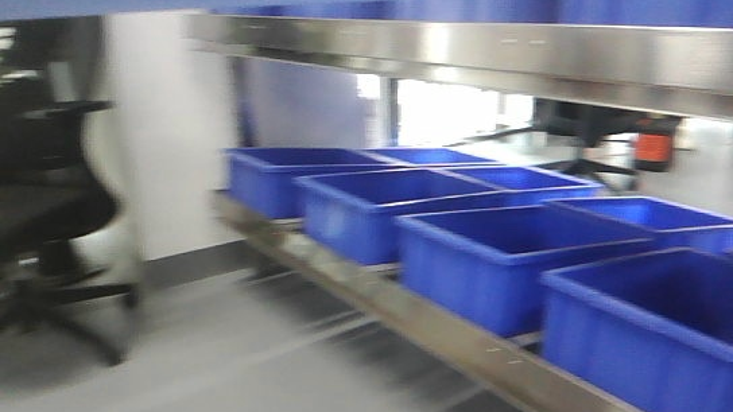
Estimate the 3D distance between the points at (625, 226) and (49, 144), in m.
1.73
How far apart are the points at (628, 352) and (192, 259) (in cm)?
179.2
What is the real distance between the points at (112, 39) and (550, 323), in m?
1.55
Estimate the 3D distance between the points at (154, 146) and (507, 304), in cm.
152.8
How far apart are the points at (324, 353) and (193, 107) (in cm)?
100.6
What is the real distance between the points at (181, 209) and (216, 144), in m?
0.26
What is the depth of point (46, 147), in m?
2.04
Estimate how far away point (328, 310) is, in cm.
218.0
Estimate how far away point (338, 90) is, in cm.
256.2
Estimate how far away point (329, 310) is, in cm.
218.1
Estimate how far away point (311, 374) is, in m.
1.85
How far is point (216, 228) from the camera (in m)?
2.41
